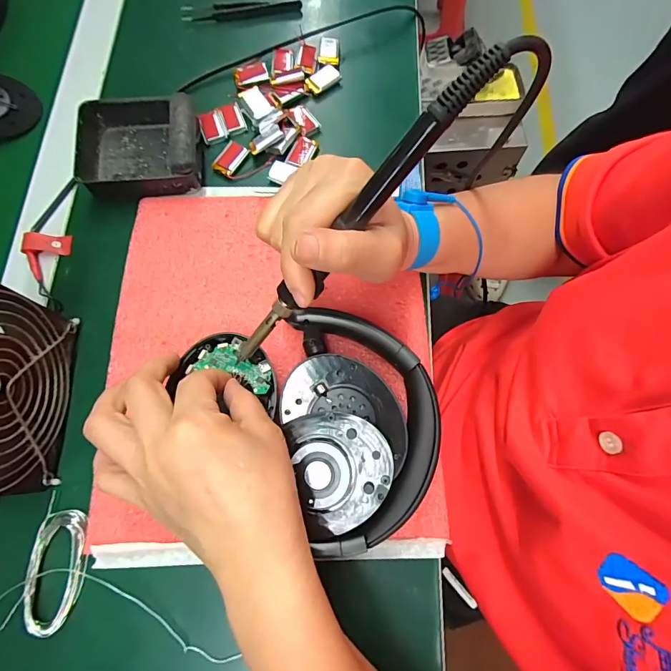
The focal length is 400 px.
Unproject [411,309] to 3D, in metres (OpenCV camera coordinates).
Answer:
(0.058, -0.020, 0.303)

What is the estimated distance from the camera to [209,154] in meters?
0.357

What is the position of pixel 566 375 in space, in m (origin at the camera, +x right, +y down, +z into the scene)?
(0.146, 0.026, 0.253)

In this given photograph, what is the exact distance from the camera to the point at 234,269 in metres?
0.313

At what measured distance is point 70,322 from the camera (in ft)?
0.975

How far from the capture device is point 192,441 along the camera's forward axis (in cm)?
18.6

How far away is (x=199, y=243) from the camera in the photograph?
0.320 metres

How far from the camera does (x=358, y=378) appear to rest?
259mm

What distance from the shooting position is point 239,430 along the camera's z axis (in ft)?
0.660

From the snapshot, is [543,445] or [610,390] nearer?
[610,390]

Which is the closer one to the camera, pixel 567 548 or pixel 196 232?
pixel 567 548

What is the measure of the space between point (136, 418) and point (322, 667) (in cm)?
14.3

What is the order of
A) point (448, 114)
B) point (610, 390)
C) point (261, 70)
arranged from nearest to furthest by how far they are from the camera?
point (448, 114), point (610, 390), point (261, 70)

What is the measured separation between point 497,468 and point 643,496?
0.398 feet

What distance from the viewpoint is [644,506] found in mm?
187

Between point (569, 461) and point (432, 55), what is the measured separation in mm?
519

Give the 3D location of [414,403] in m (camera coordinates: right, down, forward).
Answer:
(0.051, 0.044, 0.258)

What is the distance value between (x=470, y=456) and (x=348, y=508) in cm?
16.1

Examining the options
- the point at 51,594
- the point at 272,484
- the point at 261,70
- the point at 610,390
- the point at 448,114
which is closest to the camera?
the point at 448,114

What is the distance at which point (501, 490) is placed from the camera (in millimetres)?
293

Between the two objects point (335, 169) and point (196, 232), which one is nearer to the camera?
point (335, 169)

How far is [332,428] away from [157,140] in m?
0.300

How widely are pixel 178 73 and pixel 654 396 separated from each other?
0.486 meters
